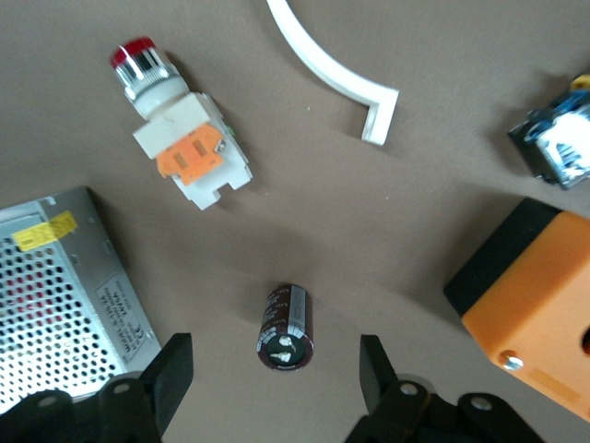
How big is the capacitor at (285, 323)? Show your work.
True span ≈ 5.0 cm
Endpoints: (285, 284), (285, 370)
Span in pixels = 370 − 284 = 86 px
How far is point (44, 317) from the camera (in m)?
0.19
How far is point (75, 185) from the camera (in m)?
0.21
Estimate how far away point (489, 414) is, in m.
0.10
